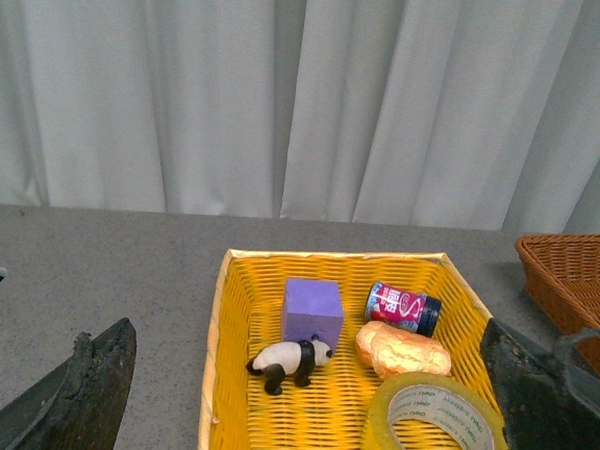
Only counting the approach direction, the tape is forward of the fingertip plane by 18.0 cm.
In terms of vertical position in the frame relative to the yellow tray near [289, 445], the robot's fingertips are further up.
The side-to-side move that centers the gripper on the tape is 13.8 cm to the right.
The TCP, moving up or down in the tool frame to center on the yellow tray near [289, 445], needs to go 26.4 cm down.
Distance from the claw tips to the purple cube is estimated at 32.5 cm.
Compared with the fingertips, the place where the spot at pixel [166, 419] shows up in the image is lower.
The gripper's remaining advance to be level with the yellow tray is 15.7 cm.
